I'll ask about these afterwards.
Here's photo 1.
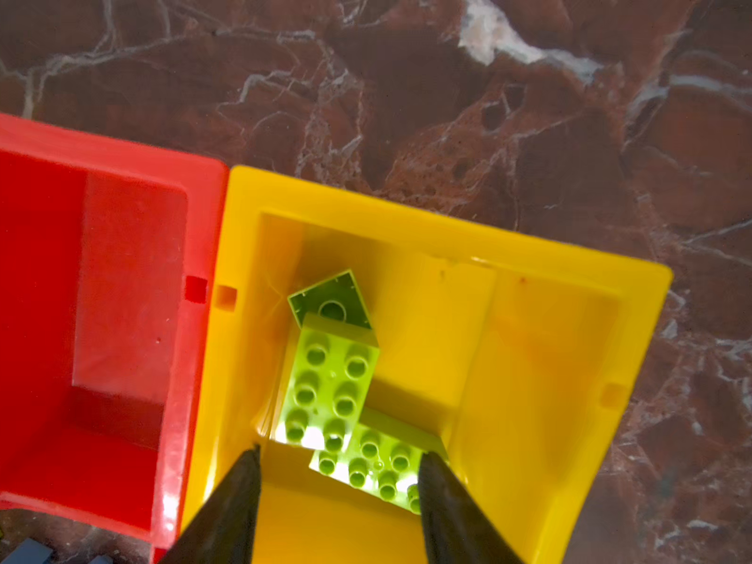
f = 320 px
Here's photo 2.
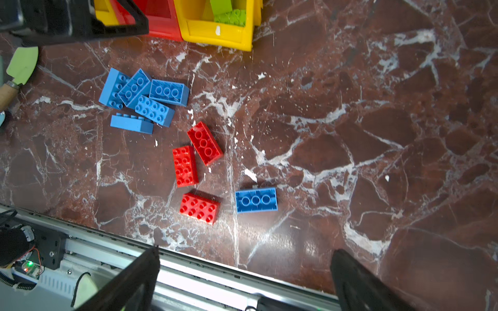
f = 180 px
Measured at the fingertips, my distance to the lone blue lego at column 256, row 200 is 7.3 inches.
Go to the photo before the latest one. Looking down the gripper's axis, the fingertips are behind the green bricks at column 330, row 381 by 1.6 inches.
